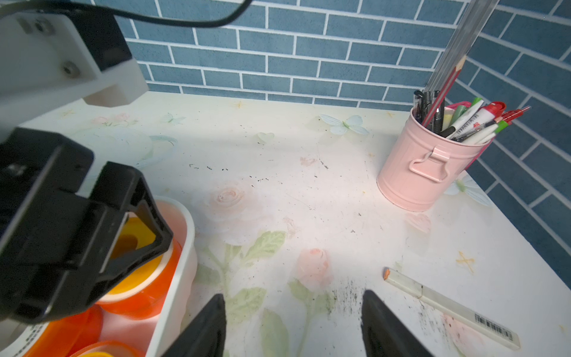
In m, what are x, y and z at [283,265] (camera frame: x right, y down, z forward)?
(-0.005, 0.089, 0.237)

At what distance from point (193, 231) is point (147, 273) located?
46 millimetres

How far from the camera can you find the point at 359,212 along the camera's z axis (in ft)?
0.99

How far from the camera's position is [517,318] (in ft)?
0.73

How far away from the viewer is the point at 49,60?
0.09 m

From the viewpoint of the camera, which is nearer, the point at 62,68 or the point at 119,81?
the point at 62,68

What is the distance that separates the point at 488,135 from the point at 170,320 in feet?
1.16

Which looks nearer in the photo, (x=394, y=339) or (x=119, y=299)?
(x=394, y=339)

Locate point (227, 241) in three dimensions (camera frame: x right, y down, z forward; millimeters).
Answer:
(-75, 65, 251)

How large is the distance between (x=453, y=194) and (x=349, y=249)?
0.24 meters

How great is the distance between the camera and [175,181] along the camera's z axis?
309 mm

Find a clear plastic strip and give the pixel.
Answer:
(451,306)

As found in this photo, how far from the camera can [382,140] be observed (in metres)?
0.44

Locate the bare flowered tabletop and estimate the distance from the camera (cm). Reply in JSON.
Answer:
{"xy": [278, 191], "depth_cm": 31.3}

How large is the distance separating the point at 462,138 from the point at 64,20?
35.3cm

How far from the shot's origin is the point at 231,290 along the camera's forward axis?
0.21 metres

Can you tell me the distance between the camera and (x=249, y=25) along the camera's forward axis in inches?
17.00

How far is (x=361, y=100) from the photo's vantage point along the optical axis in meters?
0.55

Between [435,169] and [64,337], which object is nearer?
[64,337]
